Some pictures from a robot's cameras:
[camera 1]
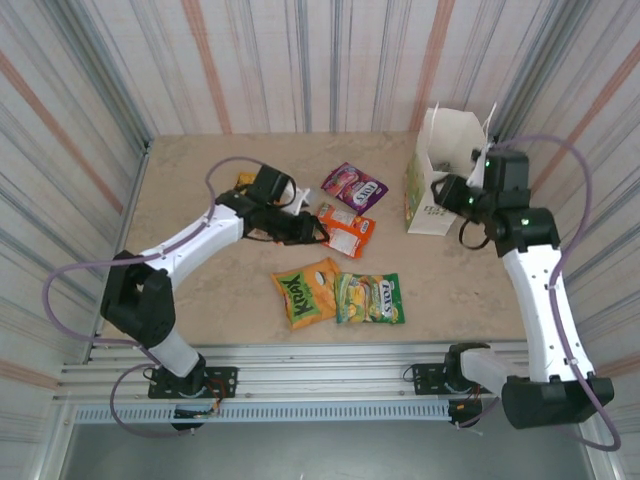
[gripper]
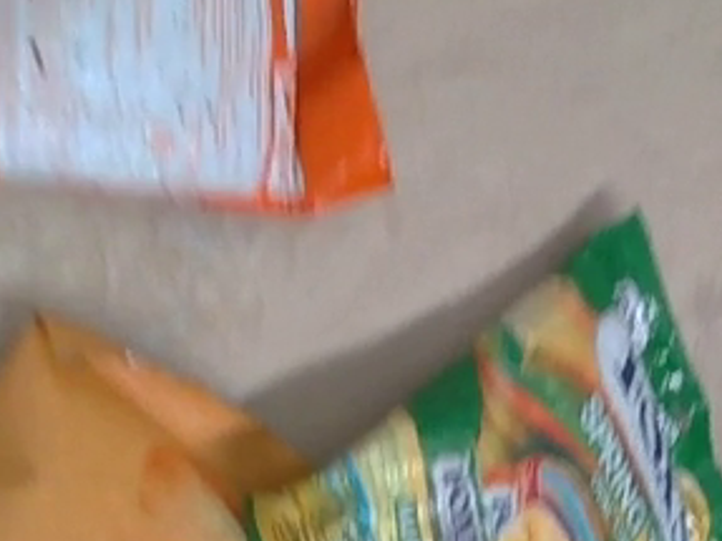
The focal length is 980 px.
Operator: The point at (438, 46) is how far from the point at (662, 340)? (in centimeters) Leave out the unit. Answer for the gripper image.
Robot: 11.9
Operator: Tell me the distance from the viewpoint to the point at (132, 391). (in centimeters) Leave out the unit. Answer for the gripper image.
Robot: 21.5
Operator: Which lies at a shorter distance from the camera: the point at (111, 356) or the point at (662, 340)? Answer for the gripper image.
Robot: point at (111, 356)
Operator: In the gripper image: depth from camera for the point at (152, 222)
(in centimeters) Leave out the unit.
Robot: 23.5
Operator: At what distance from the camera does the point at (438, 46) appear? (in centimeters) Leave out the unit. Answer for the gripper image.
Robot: 28.2
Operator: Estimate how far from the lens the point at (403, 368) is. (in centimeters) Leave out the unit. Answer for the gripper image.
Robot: 27.3
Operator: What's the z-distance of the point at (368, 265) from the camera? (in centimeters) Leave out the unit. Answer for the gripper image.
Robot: 26.7
